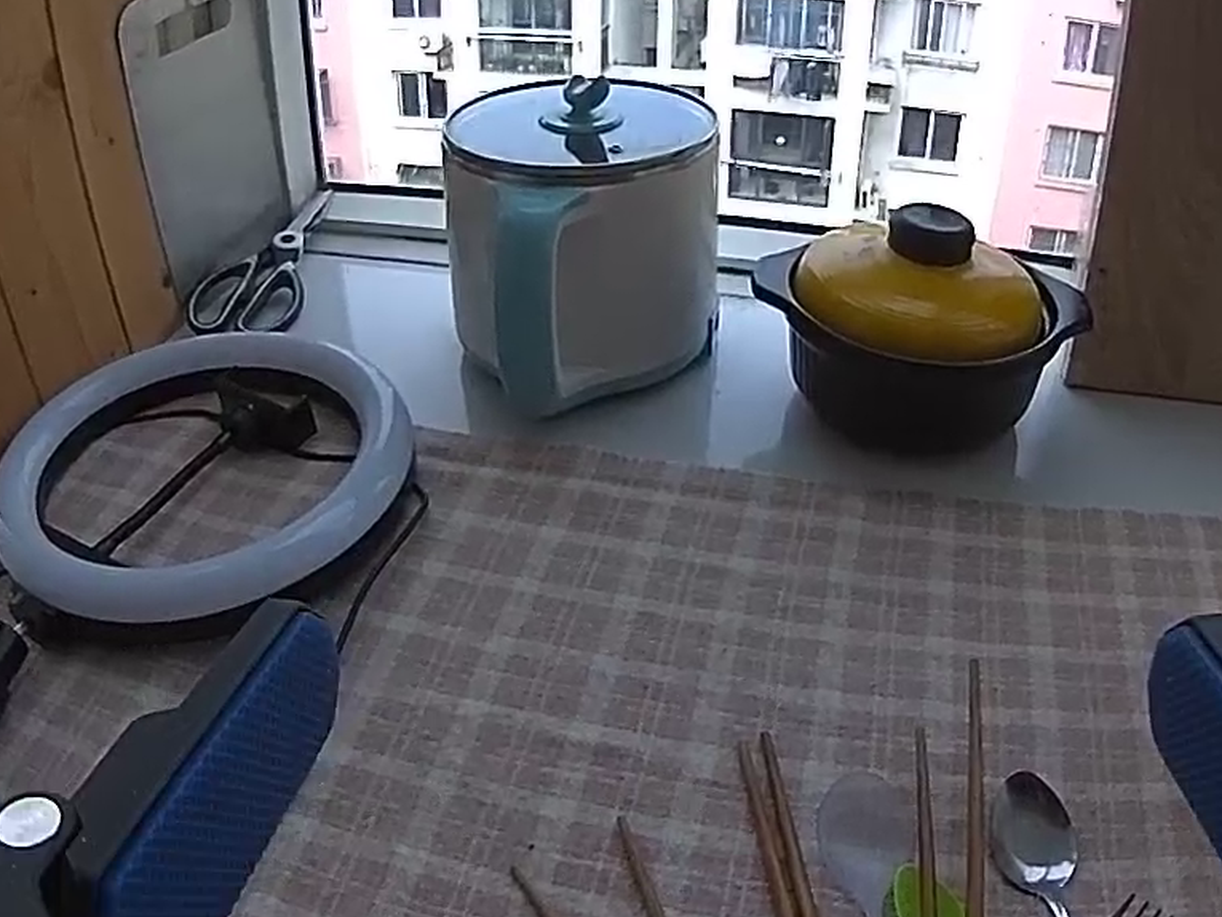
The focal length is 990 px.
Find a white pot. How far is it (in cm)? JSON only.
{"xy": [580, 240], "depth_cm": 51.6}
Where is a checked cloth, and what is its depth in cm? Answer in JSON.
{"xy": [572, 607], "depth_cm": 44.5}
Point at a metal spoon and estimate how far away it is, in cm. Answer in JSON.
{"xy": [1039, 839], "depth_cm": 33.9}
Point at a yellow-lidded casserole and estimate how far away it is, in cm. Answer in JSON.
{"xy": [924, 328], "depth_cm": 51.9}
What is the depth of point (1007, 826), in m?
0.347
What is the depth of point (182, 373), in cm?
54.7
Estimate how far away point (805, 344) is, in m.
0.543
